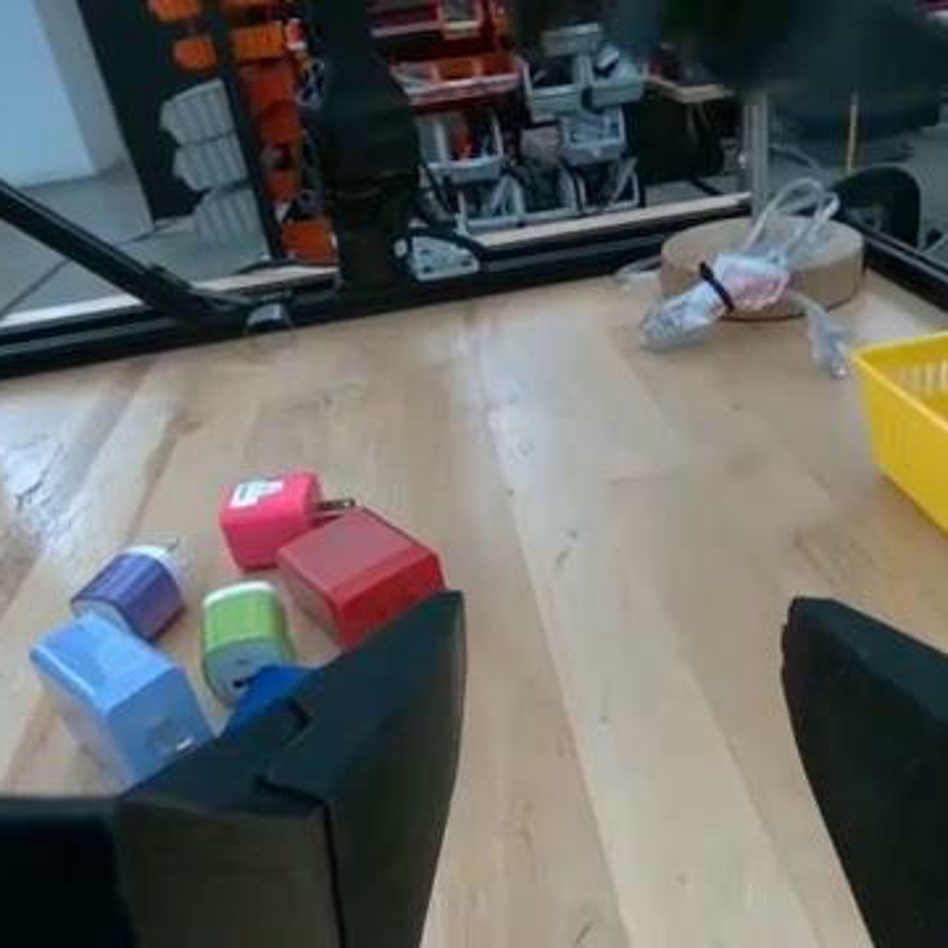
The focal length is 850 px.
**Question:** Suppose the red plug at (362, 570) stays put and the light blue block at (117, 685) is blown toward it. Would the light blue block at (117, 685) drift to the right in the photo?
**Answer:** Yes.

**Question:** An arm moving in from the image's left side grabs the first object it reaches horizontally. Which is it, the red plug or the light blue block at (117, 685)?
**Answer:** The light blue block.

